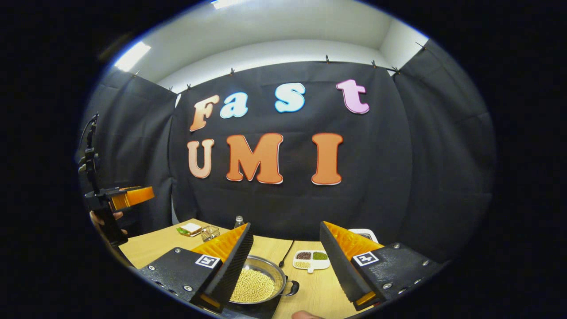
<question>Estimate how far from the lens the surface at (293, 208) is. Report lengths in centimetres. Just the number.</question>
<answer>71.3</answer>
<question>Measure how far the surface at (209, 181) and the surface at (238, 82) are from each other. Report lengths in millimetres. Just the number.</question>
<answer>747</answer>
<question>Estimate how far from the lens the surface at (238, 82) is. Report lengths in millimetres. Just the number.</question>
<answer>756</answer>
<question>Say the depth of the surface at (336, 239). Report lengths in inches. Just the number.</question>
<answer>3.8</answer>
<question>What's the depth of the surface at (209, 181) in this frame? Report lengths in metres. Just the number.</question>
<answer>0.780</answer>
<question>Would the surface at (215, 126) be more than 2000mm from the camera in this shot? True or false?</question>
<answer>false</answer>
